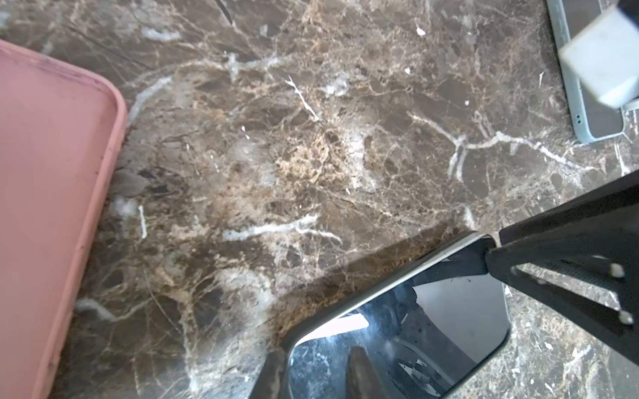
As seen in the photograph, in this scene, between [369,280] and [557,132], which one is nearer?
[369,280]

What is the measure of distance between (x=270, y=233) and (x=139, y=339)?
0.213ft

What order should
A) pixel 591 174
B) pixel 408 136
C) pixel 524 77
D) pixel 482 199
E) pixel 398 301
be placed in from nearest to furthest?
1. pixel 398 301
2. pixel 408 136
3. pixel 482 199
4. pixel 524 77
5. pixel 591 174

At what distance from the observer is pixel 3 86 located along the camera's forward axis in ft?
0.341

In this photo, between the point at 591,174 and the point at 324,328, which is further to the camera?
the point at 591,174

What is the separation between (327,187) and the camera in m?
0.160

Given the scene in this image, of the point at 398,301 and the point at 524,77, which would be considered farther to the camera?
the point at 524,77

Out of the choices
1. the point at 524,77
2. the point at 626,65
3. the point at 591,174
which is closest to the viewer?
the point at 626,65

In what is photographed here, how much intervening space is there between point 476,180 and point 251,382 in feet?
0.597

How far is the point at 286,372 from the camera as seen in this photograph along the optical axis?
3.41 inches

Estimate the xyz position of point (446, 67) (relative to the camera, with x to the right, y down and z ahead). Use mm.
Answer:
(88, -86, 209)

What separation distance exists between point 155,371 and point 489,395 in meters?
0.200

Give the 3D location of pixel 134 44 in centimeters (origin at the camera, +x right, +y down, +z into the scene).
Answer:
(-7.9, -6.2, 12.6)

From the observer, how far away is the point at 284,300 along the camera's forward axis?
14.4cm

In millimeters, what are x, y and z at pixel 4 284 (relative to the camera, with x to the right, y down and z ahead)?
(-108, 27, 101)

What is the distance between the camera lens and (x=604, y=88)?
11.3 cm

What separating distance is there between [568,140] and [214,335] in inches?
12.48

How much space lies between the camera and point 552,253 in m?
0.149

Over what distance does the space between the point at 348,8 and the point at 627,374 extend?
1.230 feet

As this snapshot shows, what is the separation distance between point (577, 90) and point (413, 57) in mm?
178

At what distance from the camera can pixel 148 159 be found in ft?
0.408

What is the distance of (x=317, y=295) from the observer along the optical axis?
0.152m

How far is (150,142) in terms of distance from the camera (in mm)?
125
